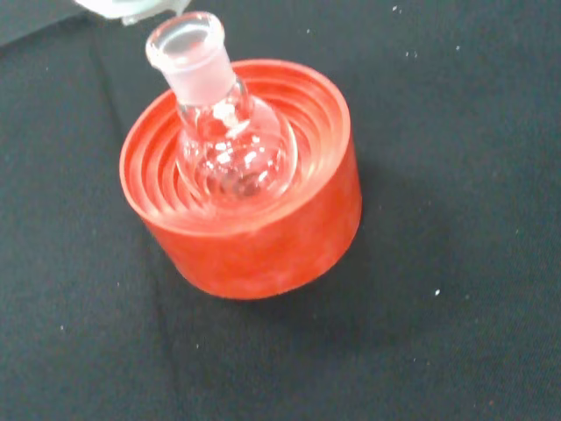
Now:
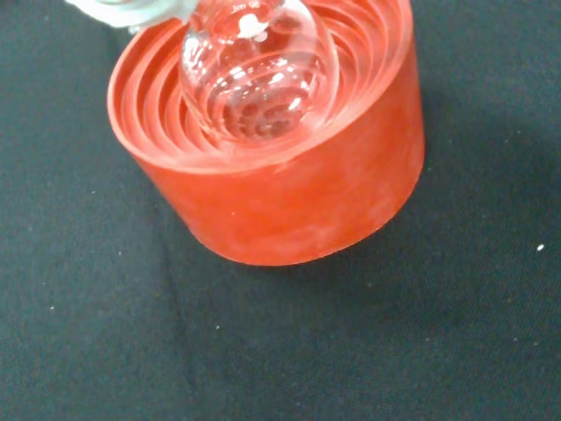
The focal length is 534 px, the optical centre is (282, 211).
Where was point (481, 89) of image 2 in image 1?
[405, 165]
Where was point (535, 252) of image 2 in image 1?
[433, 295]
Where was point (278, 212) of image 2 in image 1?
[248, 262]
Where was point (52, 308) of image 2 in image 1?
[61, 328]
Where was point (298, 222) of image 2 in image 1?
[263, 269]
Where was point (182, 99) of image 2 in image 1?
[176, 168]
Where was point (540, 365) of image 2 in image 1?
[430, 378]
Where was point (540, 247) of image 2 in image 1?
[437, 292]
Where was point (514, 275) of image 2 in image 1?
[417, 313]
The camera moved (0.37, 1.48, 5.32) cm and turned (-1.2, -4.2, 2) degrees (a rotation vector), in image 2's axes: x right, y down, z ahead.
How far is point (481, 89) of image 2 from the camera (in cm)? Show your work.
Match in image 1: (405, 165)
Lens distortion: small
Without the rotation = (405, 165) rotated by (1.2, 4.2, -2) degrees = (445, 148)
Shift in y = 148 - 89 = 59 px
Pixels from centre = 148 - 211 = -63 px
Depth = (focal length * move down - pixels from centre * move ahead) / shift = (534 * 1.48 - (-63) * 5.32) / 59 = (790.32 - (-335.16)) / 59 = 1125.48 / 59 = 19.1 cm
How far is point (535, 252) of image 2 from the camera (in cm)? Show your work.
Match in image 1: (433, 295)
Lens distortion: small
Without the rotation = (433, 295) rotated by (1.2, 4.2, -2) degrees = (478, 279)
Shift in x = 478 - 535 = -57 px
Pixels from centre = 478 - 282 = 196 px
Depth = (focal length * move right - pixels from centre * move ahead) / shift = (534 * 0.37 - 196 * 5.32) / (-57) = (197.58 - 1042.72) / (-57) = -845.14 / (-57) = 14.8 cm
